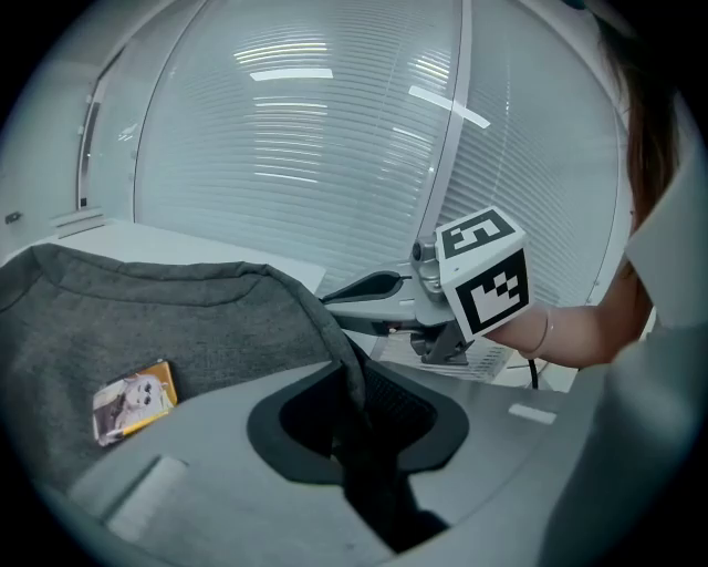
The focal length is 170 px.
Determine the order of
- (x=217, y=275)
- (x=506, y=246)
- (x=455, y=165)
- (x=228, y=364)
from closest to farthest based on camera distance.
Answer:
1. (x=506, y=246)
2. (x=228, y=364)
3. (x=217, y=275)
4. (x=455, y=165)

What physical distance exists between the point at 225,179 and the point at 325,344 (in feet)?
1.707

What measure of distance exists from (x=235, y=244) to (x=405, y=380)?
0.533 meters

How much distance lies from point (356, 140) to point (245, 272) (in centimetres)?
37.9

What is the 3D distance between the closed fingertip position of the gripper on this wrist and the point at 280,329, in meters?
0.070

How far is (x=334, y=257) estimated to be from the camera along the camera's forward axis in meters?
0.435

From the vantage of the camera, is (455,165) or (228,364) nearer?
(228,364)

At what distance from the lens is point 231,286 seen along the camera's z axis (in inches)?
5.99

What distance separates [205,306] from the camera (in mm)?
130

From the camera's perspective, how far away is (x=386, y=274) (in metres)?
0.177

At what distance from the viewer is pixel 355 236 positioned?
1.356 feet

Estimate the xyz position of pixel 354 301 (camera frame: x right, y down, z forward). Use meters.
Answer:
(0.000, 0.020, 0.159)

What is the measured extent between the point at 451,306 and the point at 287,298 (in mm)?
131

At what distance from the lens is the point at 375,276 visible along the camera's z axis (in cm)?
18.3

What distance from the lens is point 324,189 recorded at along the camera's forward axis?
0.370 meters

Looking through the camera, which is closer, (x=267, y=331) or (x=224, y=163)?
(x=267, y=331)

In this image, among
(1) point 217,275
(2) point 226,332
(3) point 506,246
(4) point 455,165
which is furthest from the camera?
(4) point 455,165

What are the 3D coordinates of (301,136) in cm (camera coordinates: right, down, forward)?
(-12.6, -34.6, 31.7)

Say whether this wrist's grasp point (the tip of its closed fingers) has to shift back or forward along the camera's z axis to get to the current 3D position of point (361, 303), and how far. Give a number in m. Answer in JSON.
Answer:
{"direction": "forward", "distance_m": 0.044}

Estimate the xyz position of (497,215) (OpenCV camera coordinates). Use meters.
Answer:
(0.108, -0.049, 0.098)

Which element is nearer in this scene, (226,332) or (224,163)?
(226,332)

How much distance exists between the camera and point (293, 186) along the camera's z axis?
1.202ft

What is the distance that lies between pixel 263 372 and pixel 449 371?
0.740m

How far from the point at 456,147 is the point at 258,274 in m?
0.479

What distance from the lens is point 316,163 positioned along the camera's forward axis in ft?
1.131

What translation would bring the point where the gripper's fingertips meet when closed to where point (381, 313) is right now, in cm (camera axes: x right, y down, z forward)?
(1.4, -2.6, 2.7)

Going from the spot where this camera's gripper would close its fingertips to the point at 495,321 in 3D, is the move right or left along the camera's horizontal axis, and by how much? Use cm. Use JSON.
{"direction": "right", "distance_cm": 9.3}
